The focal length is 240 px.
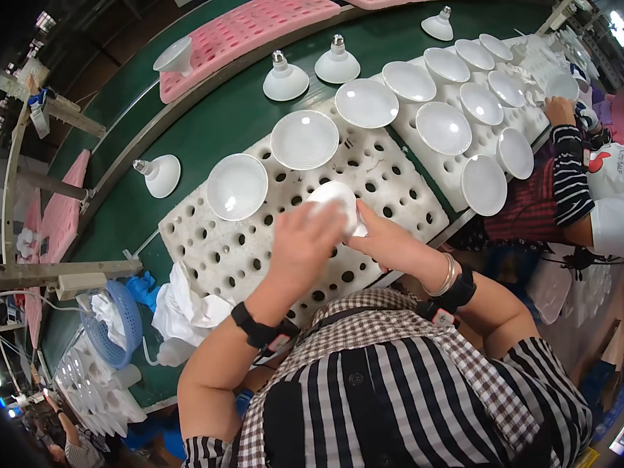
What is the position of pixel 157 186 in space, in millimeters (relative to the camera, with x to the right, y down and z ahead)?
(-380, -115, 488)

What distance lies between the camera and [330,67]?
0.472 metres

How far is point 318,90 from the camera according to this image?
521 millimetres

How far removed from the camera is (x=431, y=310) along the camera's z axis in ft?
0.903

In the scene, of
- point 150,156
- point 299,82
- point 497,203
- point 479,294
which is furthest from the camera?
point 150,156

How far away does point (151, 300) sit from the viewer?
1.702 ft

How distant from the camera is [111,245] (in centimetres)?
53.6

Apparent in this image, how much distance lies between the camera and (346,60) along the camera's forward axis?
456 millimetres

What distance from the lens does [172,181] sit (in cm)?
51.4

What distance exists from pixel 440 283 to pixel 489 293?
0.081m

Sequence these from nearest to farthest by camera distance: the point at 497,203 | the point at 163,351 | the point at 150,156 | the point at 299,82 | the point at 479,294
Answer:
the point at 479,294 → the point at 497,203 → the point at 163,351 → the point at 299,82 → the point at 150,156

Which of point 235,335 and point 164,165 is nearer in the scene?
point 235,335

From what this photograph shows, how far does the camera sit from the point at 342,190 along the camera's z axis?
37.0 centimetres

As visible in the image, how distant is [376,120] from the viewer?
379mm

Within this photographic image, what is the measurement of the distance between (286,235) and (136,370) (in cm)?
68.6

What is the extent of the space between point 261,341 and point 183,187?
0.437 m

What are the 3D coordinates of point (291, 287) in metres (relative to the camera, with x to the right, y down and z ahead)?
(-0.028, 0.070, 0.308)

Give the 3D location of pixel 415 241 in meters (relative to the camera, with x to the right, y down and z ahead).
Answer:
(0.134, 0.009, 0.291)

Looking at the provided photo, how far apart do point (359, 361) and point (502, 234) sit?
73.3 cm

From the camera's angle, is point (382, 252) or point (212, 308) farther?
point (212, 308)

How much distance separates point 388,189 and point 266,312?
32.5cm

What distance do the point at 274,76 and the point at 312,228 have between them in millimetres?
400

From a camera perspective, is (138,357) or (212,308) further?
(138,357)
